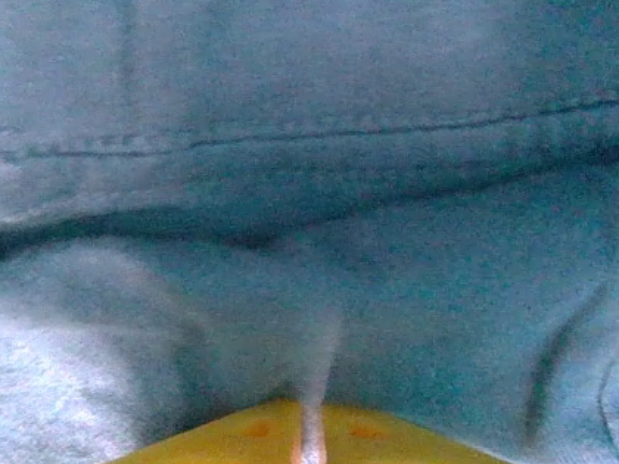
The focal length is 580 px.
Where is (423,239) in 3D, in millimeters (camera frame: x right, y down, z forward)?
(14, 1, 72)

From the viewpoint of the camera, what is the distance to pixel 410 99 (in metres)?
0.07

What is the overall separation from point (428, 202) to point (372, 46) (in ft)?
0.07

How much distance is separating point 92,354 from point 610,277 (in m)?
0.07

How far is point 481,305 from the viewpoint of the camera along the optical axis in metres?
0.07

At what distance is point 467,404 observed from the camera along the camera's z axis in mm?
84

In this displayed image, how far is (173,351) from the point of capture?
0.259 ft

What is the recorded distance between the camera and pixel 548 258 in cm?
7.2

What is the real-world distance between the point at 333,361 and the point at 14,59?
55 millimetres

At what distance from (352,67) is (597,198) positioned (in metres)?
0.03

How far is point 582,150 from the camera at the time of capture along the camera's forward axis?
69mm

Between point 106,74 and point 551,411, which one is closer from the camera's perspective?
point 106,74

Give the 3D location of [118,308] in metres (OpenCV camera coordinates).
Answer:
(-0.025, 0.010, 0.075)

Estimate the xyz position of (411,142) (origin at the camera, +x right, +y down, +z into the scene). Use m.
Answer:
(0.012, -0.011, 0.067)

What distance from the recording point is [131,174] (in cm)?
6.9

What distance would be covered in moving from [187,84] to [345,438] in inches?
1.93

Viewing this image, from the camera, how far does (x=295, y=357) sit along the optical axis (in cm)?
8.0

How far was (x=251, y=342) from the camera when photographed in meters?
0.08
